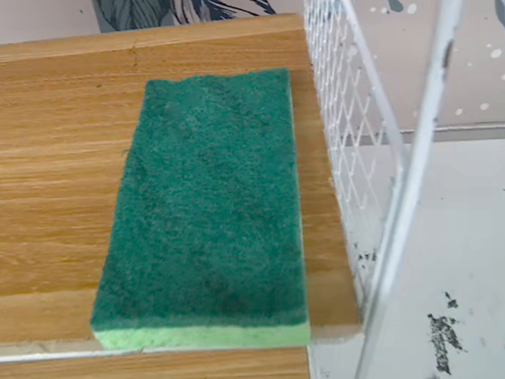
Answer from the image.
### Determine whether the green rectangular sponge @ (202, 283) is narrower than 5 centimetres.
no

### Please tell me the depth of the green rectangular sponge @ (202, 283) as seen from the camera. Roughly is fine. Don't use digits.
sixteen centimetres

